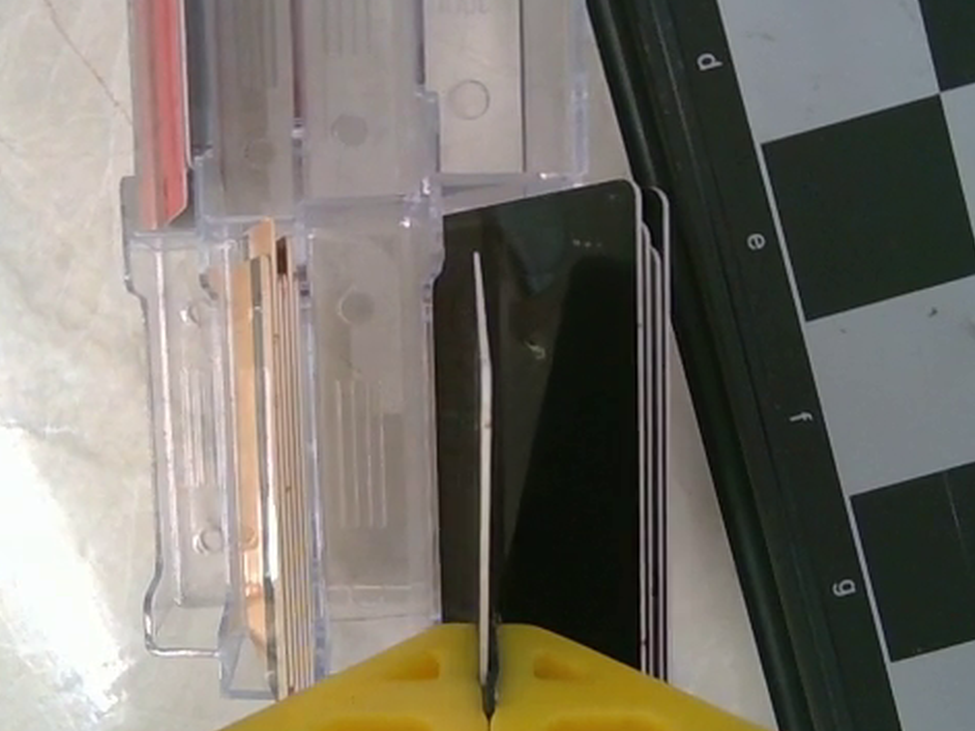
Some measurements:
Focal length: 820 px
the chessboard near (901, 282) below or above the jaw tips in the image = above
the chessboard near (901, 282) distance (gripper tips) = 13.3 centimeters
